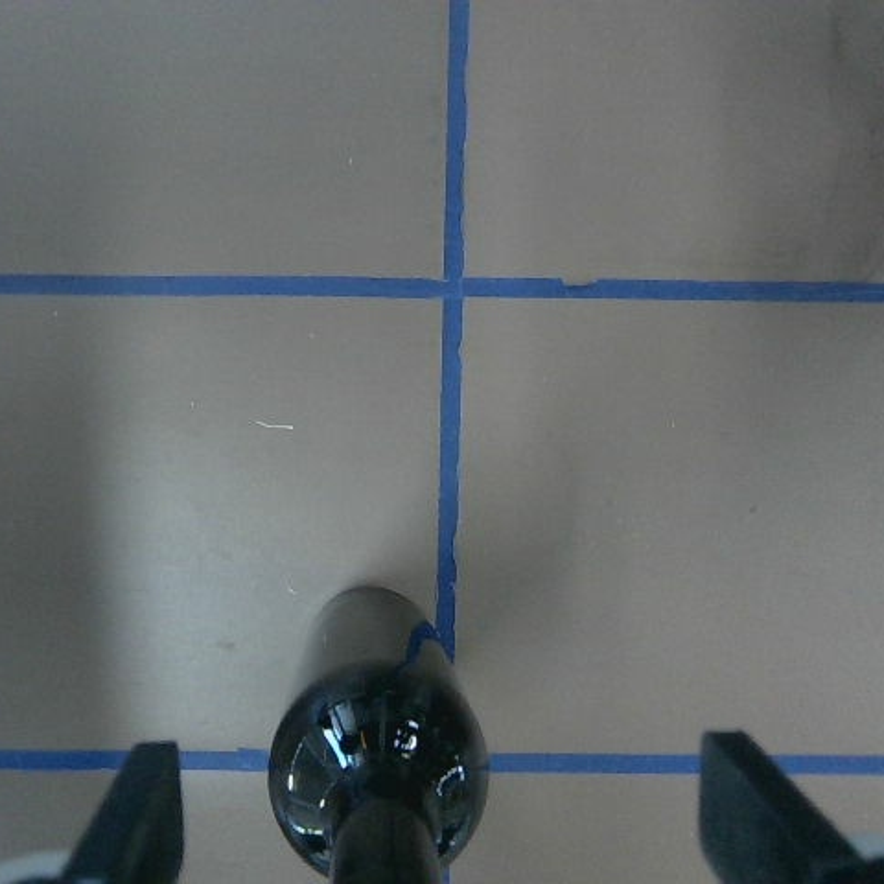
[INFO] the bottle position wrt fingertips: left 1.0 centimetres; down 4.5 centimetres; forward 9.1 centimetres
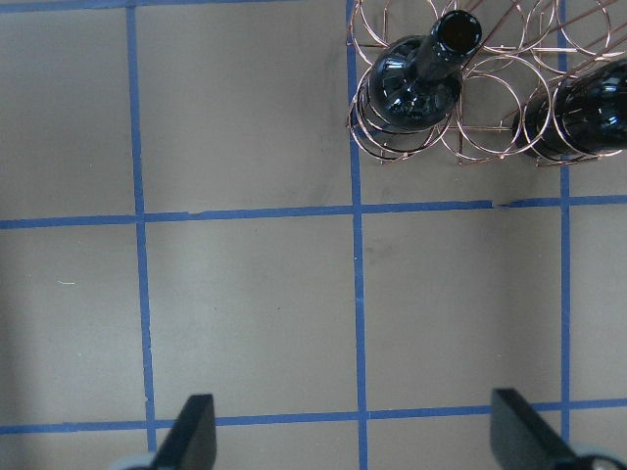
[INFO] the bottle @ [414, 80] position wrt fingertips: right 5.7 centimetres; up 15.2 centimetres; forward 17.2 centimetres
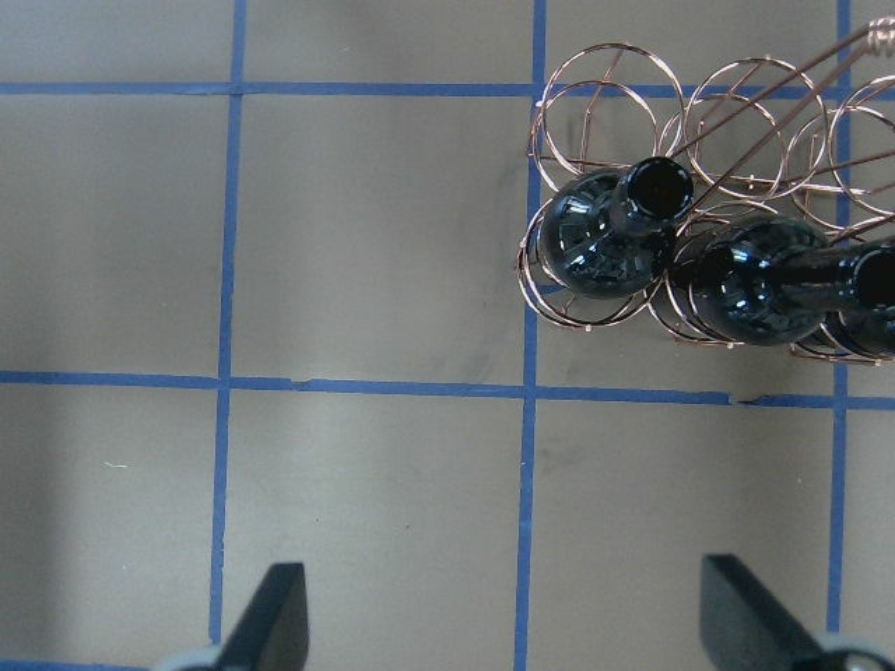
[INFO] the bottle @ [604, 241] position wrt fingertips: right 6.4 centimetres; up 9.0 centimetres; forward 17.1 centimetres
